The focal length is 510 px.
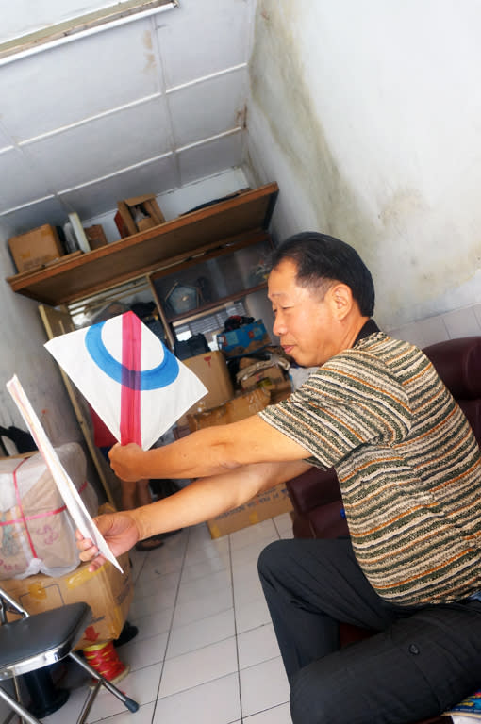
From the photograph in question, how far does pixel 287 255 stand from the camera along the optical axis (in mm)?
1070

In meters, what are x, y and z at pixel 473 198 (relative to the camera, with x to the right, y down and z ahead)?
(0.70, -0.49, 1.52)

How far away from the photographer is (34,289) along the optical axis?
4.19 meters

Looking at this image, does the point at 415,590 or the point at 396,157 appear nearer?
the point at 415,590

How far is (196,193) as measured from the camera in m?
4.96

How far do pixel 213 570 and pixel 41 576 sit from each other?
1.27 m

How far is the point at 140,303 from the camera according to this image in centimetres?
527

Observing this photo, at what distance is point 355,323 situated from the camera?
1.06 meters

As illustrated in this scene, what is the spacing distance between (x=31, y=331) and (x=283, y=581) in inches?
140

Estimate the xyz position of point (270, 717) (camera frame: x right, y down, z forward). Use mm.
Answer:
(99, 1186, 1687)

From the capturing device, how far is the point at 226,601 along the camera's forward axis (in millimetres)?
2641

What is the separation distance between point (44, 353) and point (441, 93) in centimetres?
366

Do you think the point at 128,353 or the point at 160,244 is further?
the point at 160,244

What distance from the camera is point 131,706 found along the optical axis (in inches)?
78.5

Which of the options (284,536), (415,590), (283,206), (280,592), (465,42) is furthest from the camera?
(283,206)

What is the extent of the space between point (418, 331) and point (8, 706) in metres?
2.47

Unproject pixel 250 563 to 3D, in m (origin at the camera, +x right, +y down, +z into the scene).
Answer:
(0.06, 1.21, 3.03)

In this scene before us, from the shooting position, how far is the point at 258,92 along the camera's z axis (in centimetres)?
342

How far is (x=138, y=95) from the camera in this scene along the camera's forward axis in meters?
3.19

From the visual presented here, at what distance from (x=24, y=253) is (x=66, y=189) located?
0.61 m

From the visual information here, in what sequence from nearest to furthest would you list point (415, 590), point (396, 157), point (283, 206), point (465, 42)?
point (415, 590)
point (465, 42)
point (396, 157)
point (283, 206)

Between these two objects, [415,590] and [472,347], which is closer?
[415,590]

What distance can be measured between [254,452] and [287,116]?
2.72m
